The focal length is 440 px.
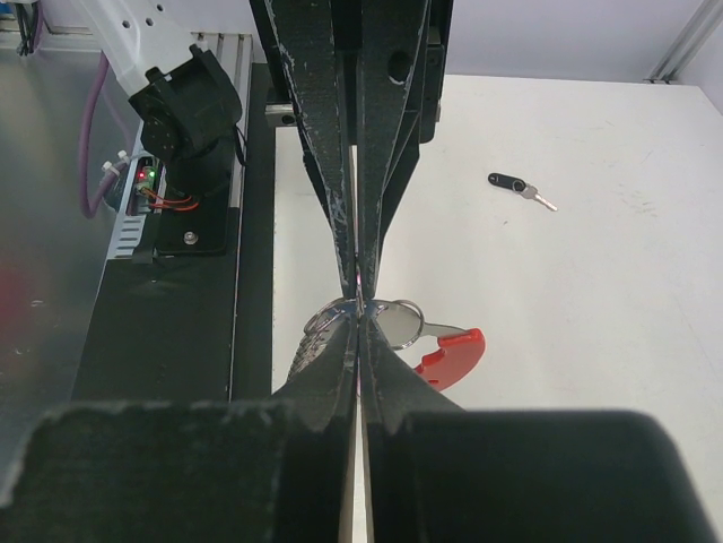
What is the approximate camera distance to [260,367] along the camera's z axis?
0.400 meters

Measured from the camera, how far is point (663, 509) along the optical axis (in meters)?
0.029

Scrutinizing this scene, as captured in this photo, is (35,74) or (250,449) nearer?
(250,449)

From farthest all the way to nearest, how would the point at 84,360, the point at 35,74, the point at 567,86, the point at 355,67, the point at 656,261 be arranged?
the point at 567,86
the point at 35,74
the point at 656,261
the point at 84,360
the point at 355,67

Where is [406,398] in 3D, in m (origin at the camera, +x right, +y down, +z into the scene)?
(0.008, 0.023, 0.082)

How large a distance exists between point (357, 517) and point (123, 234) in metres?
0.439

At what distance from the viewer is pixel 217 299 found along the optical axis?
1.403 feet

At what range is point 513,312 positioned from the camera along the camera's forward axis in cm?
45.9

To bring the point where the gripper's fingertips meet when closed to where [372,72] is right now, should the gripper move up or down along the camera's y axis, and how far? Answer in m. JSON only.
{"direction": "up", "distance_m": 0.083}

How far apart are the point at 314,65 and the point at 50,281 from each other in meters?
0.406

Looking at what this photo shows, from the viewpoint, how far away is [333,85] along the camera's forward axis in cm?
14.4

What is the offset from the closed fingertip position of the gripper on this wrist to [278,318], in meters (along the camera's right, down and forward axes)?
(-0.080, 0.022, 0.276)

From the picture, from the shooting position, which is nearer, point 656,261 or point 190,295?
point 190,295

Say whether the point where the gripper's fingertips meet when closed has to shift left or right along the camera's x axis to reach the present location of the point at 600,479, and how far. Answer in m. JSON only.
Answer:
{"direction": "right", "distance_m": 0.018}

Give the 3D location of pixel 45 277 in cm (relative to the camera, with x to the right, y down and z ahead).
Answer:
(-30.6, 0.0, 42.2)

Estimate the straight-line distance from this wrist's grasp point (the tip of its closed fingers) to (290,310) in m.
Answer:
0.291

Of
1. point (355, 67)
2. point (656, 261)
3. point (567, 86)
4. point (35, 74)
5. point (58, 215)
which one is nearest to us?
point (355, 67)

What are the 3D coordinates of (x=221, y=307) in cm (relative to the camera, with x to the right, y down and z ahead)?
(-13.5, 2.9, 42.4)

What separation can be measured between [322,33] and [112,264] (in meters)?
0.384

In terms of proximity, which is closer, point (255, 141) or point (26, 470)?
point (26, 470)

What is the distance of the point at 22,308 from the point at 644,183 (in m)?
0.737

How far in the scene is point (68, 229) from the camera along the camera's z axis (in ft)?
1.493

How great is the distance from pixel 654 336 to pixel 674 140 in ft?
1.176

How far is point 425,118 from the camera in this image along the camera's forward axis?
0.192 m

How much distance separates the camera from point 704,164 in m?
0.624

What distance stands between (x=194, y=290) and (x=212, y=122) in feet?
0.519

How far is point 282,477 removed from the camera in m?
0.034
